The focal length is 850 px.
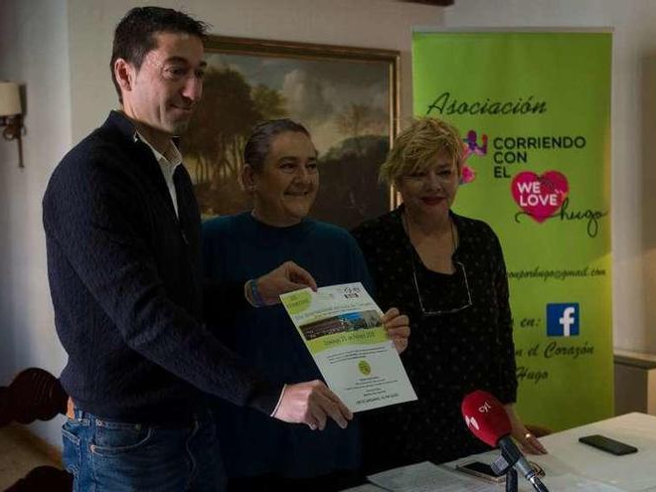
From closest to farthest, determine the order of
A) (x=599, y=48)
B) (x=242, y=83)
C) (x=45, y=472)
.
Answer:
(x=45, y=472) < (x=599, y=48) < (x=242, y=83)

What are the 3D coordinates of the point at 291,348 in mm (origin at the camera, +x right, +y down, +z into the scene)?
(-83, 235, 1944)

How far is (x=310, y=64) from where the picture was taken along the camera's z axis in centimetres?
445

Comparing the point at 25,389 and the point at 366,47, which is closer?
the point at 25,389

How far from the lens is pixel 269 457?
1909 mm

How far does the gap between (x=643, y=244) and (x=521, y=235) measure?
715mm

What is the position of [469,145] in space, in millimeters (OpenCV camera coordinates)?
(560, -398, 3384)

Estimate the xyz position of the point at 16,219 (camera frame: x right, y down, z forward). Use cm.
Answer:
(-170, -15, 456)

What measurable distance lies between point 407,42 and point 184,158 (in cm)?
158

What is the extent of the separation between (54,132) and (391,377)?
2799 mm

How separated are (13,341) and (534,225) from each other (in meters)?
3.07

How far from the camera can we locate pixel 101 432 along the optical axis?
136 cm

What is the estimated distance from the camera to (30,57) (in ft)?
13.6

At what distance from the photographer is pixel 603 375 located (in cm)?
337

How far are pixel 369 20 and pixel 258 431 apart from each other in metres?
3.24

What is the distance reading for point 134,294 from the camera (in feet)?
3.98

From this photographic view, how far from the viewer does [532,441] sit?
6.28 ft

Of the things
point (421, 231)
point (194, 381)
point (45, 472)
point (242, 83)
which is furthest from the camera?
point (242, 83)

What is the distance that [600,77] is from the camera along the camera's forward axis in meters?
3.39

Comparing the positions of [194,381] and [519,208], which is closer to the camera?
[194,381]

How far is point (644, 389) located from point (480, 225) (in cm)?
167

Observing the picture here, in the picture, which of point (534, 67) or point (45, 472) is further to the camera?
point (534, 67)

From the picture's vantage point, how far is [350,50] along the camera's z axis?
4.56 metres
